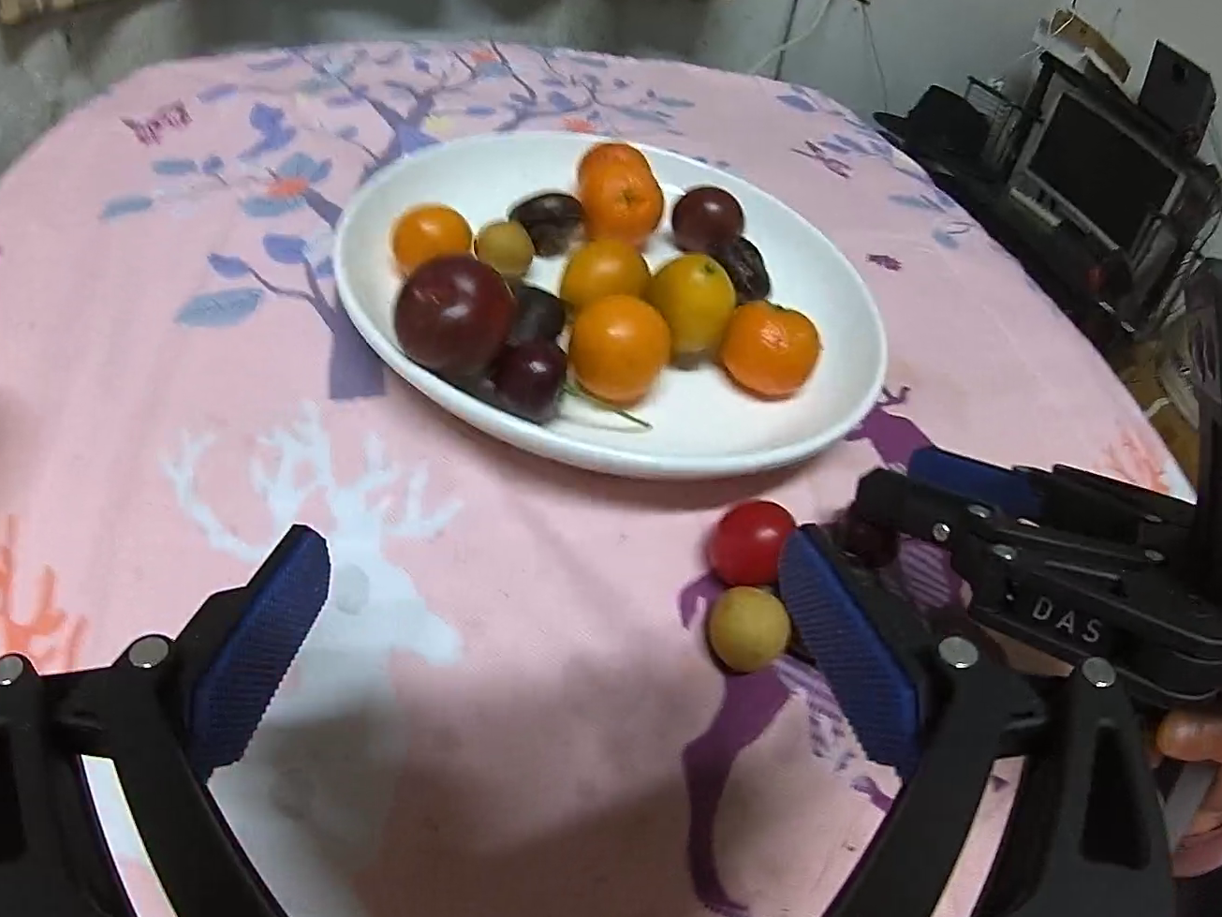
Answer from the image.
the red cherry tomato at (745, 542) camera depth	6.5 inches
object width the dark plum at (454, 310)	1.4 inches
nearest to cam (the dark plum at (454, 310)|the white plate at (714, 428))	The dark plum
